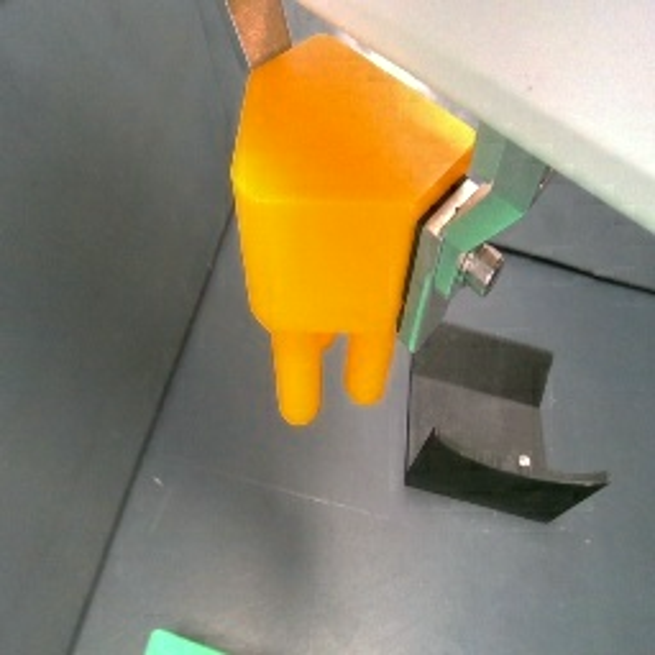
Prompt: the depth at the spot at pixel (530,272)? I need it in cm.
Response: The spot at pixel (530,272) sits about 44.4cm away.

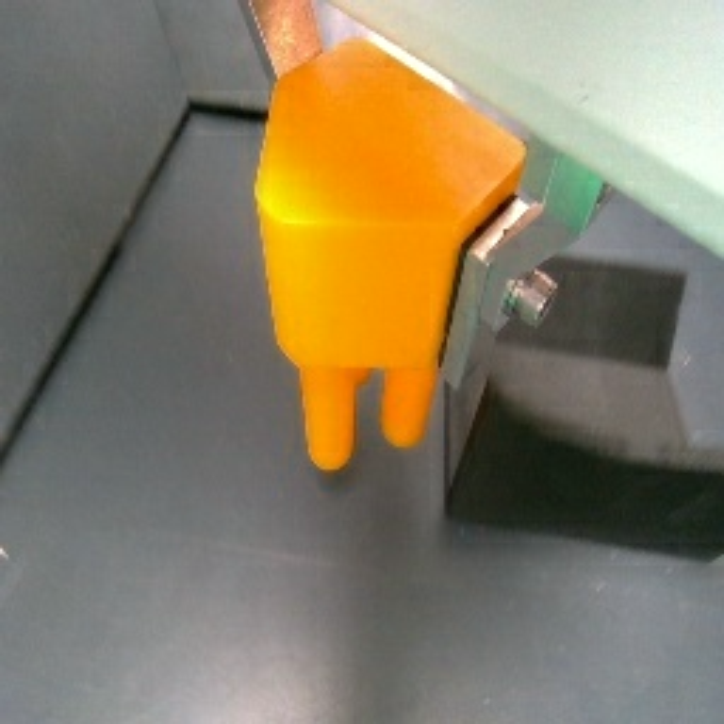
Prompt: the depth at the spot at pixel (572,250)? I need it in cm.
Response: The spot at pixel (572,250) sits about 29.0cm away.

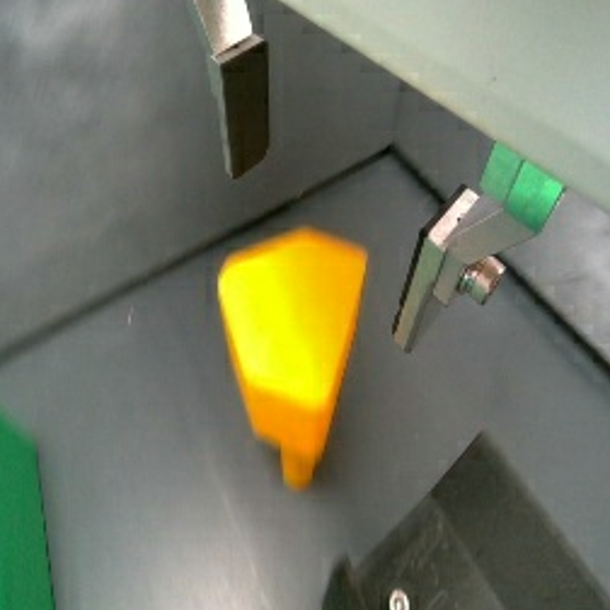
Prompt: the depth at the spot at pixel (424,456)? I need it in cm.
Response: The spot at pixel (424,456) sits about 23.3cm away.

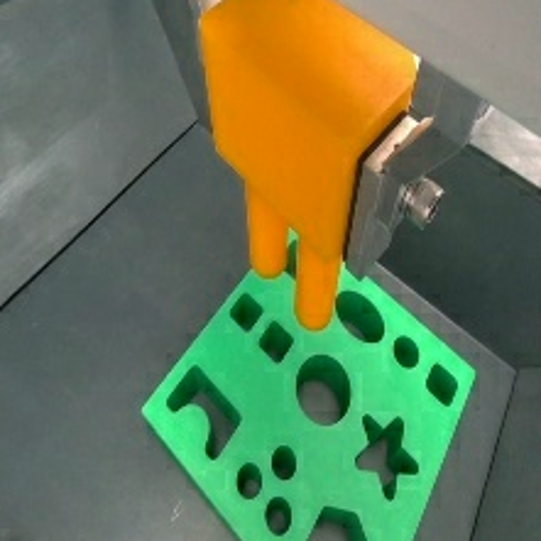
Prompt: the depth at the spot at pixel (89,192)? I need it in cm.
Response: The spot at pixel (89,192) sits about 48.4cm away.

